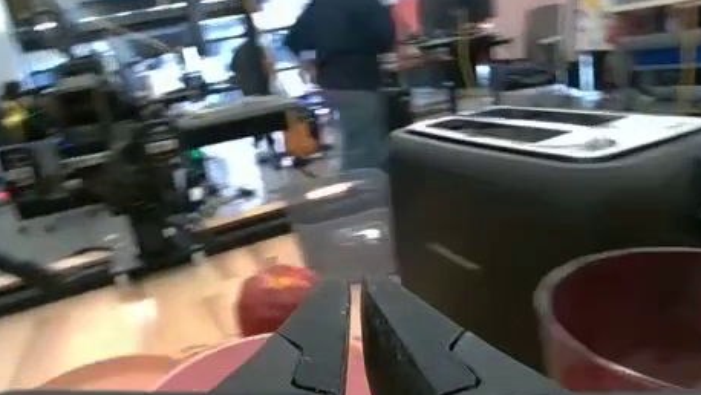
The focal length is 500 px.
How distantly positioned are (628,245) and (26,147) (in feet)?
1.72

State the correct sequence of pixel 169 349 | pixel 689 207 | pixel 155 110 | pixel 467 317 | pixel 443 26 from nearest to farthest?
pixel 689 207
pixel 467 317
pixel 169 349
pixel 155 110
pixel 443 26

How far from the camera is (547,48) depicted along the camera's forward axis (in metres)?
4.99

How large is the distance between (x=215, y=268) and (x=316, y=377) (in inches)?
24.94

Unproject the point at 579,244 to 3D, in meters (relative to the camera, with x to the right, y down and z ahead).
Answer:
(0.117, 0.024, 0.264)

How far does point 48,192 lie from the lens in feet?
1.55

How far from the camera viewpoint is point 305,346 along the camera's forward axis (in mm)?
70

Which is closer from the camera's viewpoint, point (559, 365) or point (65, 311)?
point (559, 365)

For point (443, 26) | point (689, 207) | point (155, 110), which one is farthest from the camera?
point (443, 26)

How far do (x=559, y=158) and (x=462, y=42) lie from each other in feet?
16.10

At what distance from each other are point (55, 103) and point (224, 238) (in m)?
0.31

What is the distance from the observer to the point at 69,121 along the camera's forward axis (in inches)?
20.01

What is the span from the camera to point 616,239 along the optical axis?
0.26 meters

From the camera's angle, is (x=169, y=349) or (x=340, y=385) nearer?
(x=340, y=385)

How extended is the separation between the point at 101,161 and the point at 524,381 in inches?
20.95

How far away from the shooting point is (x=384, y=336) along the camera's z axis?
89 millimetres

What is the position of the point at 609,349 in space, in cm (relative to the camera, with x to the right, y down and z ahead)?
(10.3, 6.1, 20.5)

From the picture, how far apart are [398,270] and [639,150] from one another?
22.9 cm

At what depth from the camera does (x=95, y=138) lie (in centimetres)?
51.3

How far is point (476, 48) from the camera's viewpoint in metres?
4.91

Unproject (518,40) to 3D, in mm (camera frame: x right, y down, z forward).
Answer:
(1607, -1517, 4953)

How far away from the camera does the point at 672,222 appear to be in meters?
0.26
